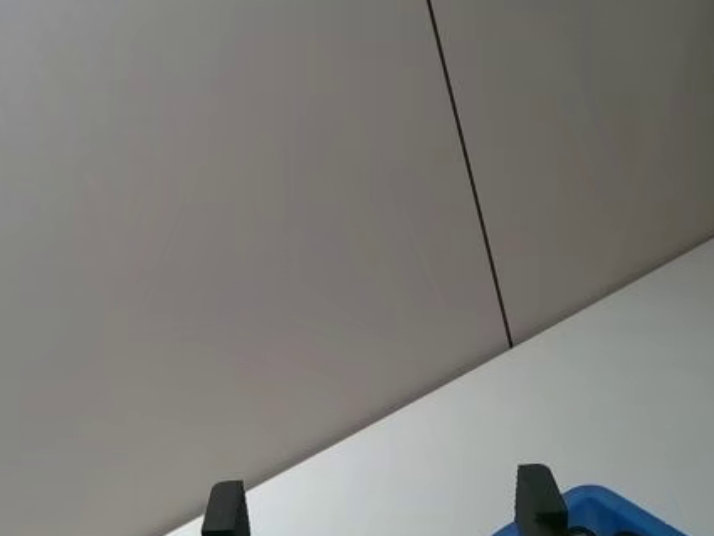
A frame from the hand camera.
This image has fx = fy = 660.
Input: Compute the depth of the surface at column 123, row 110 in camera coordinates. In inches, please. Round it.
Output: 18 inches or so.
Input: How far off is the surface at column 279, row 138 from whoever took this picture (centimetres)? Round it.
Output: I'd say 51 centimetres.
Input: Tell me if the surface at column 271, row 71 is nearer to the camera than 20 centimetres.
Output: nope
